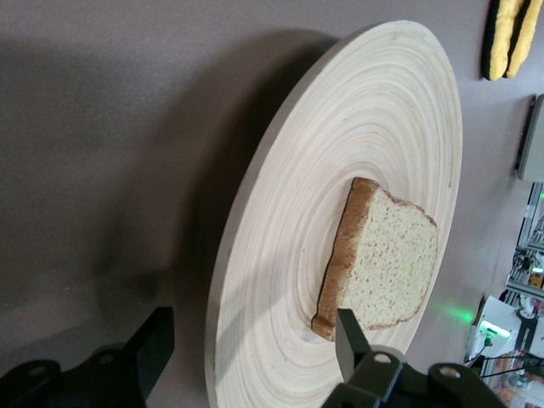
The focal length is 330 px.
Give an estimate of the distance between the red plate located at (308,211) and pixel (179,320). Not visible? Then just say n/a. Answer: n/a
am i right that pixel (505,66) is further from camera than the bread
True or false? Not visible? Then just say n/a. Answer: True.
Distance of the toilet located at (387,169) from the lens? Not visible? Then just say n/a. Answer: n/a
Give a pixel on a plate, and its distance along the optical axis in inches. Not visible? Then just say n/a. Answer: (383,127), 9.5 inches
